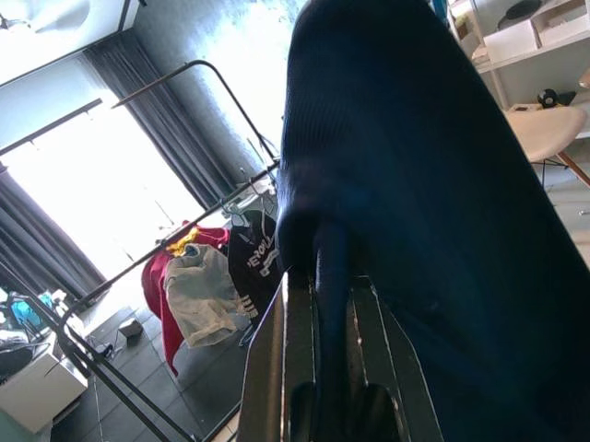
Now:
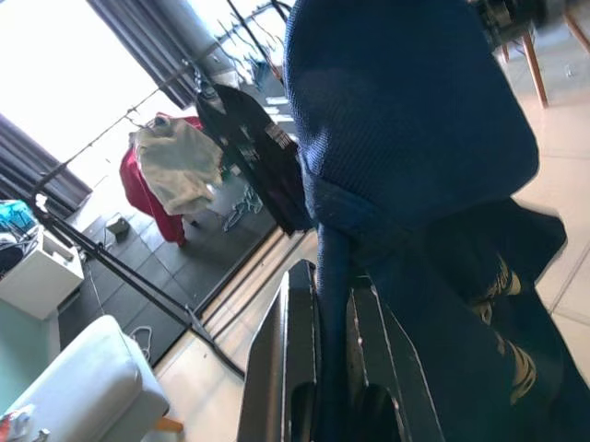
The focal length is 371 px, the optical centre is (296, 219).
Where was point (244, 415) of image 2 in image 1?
on the gripper
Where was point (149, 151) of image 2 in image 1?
[178, 281]
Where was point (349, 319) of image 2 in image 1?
on the gripper
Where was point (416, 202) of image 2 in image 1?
on the gripper
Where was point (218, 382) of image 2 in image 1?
out of view
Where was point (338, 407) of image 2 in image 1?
on the gripper
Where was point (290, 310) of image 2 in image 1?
on the gripper
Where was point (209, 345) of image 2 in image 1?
out of view
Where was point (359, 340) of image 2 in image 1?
on the gripper
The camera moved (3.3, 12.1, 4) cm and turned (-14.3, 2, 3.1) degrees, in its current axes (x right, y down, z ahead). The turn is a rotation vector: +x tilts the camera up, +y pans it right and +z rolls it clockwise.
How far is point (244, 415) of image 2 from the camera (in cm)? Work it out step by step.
Same point in image 1: it moves with the camera, so can't triangulate
Depth ≈ 6.5 cm
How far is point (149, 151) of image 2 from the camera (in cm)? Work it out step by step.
Same point in image 1: (178, 281)
Lens distortion: small
With the camera's turn undone = (178, 281) rotated by (14.3, -2, -3.1) degrees = (166, 195)
Disparity in y = 195 - 151 = 44 px
Pixels from centre = 195 - 219 = -24 px
Depth = (focal length × move down - pixels from centre × move ahead) / disparity = (371 × 12.1 - (-24) × 4) / 44 = (4489.1 - (-96)) / 44 = 4585.1 / 44 = 104.2 cm
